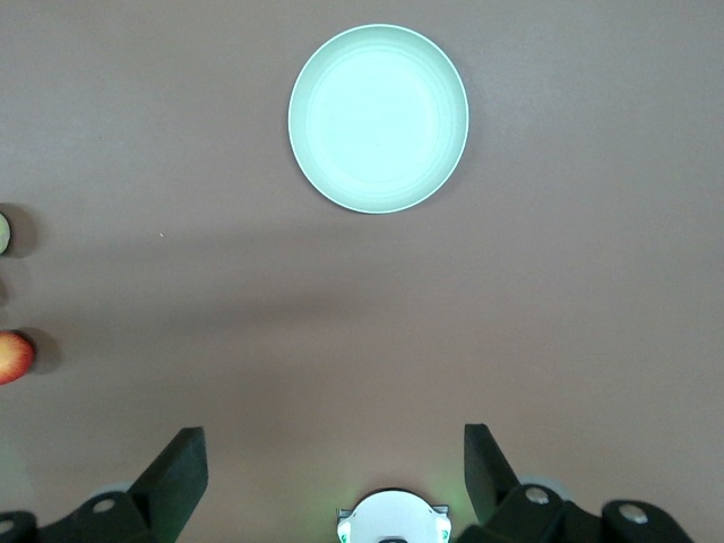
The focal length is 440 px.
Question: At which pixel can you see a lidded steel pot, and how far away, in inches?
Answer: Can't see any lidded steel pot.

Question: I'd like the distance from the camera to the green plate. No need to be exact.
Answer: 22 in.

